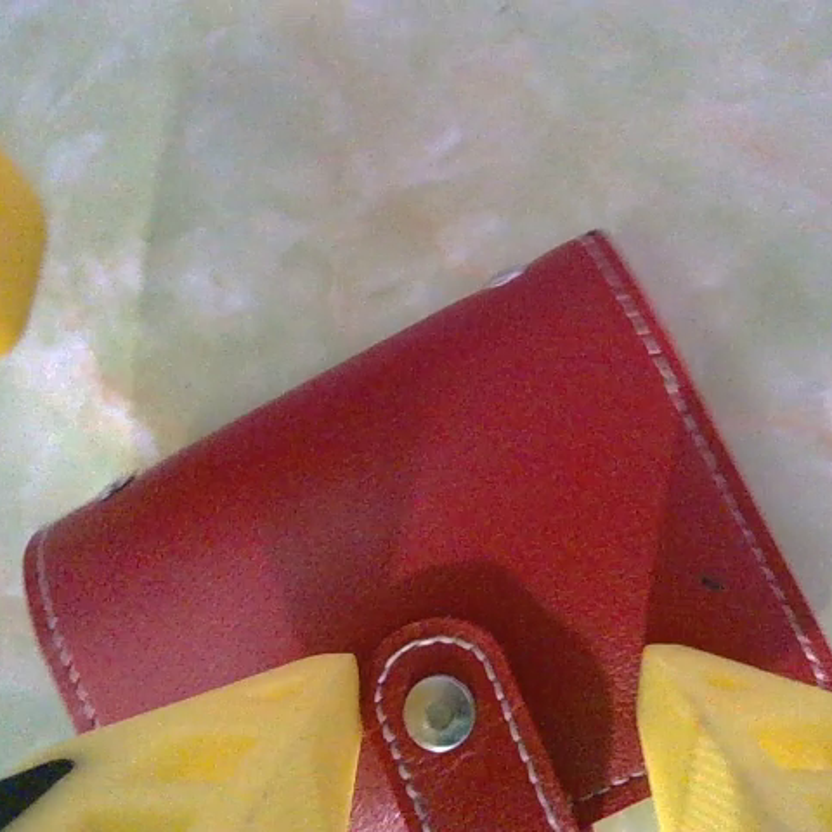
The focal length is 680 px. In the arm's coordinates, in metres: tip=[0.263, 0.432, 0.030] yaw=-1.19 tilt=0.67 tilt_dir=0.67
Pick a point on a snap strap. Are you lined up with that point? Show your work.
Snap strap: pixel (441, 715)
Where the gripper would land if it went straight down: (501, 681)
Offset right in the picture ≈ -0.008 m
Offset up in the picture ≈ -0.004 m
Picture right, in the arm's axes = (cos(yaw), sin(yaw)) = (cos(-1.19), sin(-1.19)) = (0.372, -0.928)
Picture up, in the arm's axes = (-sin(yaw), cos(yaw)) = (0.928, 0.372)
Move = offset right · picture right + offset up · picture up = -0.008 · (0.372, -0.928) + (-0.004) · (0.928, 0.372) = (-0.007, 0.006) m
Goal = tip + move = (0.263, 0.432) + (-0.007, 0.006) = (0.256, 0.438) m
Length of the move = √((-0.007)² + 0.006²) = 0.009 m
Lined up (within 0.02 m)? 0.009 < 0.02, so yes
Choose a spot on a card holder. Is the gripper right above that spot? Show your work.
Card holder: pixel (415, 468)
Where the gripper would land if it went straight down: (501, 681)
Offset right in the picture ≈ -0.012 m
Offset up in the picture ≈ 0.030 m
Picture right, in the arm's axes = (cos(yaw), sin(yaw)) = (cos(-1.19), sin(-1.19)) = (0.372, -0.928)
Picture up, in the arm's axes = (-sin(yaw), cos(yaw)) = (0.928, 0.372)
Move = offset right · picture right + offset up · picture up = -0.012 · (0.372, -0.928) + 0.030 · (0.928, 0.372) = (0.023, 0.022) m
Goal = tip + move = (0.263, 0.432) + (0.023, 0.022) = (0.286, 0.454) m
Length of the move = √(0.023² + 0.022²) = 0.032 m
Lined up (within 0.02 m)? 0.032 ≥ 0.02, so no
